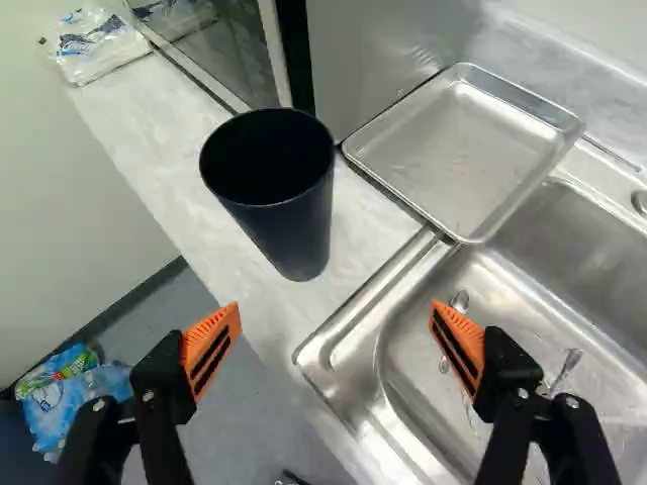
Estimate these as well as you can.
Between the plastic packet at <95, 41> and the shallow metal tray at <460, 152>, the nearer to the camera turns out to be the shallow metal tray.
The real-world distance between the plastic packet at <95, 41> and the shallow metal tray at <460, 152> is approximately 73 cm.
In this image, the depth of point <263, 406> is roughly 94 cm.
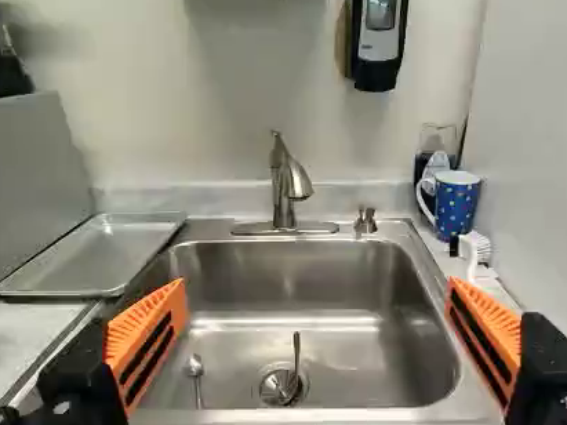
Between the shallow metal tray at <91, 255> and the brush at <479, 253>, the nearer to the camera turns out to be the brush.
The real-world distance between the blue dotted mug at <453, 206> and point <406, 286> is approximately 19 cm.
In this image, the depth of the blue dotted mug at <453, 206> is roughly 65 cm.
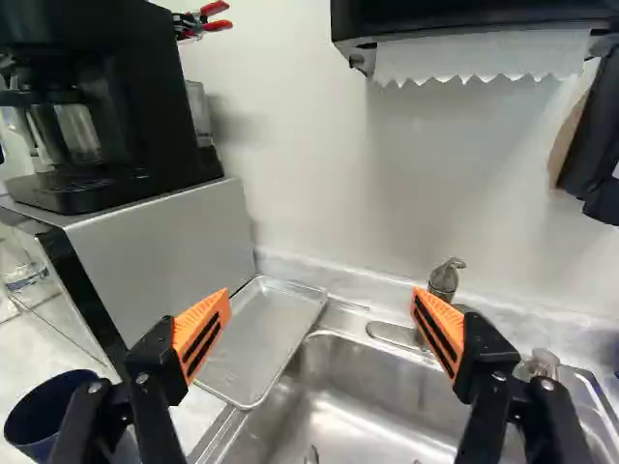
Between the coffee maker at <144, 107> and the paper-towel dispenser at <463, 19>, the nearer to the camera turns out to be the paper-towel dispenser.
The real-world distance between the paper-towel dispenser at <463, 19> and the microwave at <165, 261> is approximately 51 cm.
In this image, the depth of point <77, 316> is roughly 32 cm.
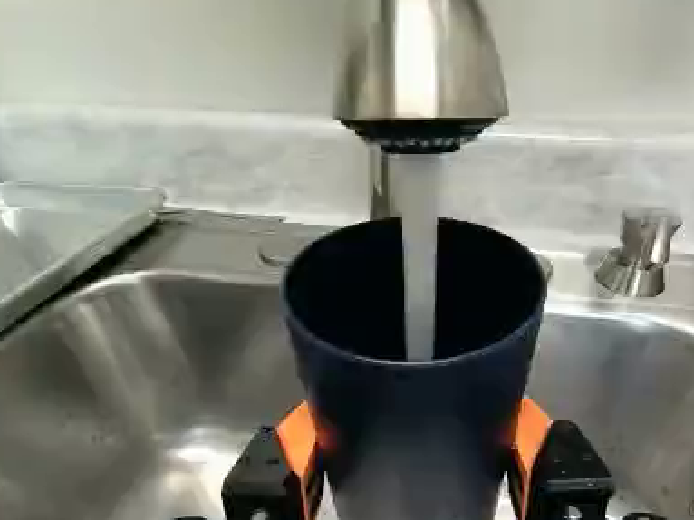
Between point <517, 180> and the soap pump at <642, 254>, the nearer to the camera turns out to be the soap pump at <642, 254>.
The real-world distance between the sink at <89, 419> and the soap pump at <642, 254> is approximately 48 cm.
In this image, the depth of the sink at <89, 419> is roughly 39 cm.
